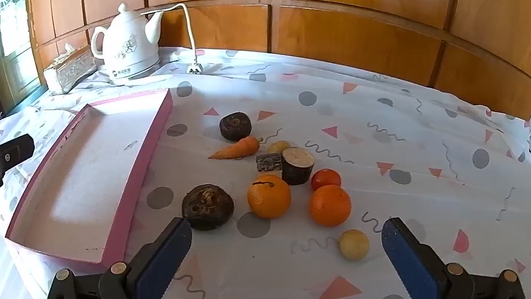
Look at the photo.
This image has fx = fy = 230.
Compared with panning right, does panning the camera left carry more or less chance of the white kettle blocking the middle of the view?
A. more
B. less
A
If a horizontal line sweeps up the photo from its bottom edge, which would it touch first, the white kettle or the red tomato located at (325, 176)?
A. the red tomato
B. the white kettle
A
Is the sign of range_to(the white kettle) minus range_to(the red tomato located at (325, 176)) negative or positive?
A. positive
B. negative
A
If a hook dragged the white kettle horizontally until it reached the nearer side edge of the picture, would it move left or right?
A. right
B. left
B
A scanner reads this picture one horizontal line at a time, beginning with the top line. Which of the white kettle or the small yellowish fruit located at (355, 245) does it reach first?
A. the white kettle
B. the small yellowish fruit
A
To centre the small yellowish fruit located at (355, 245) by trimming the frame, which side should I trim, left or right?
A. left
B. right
A
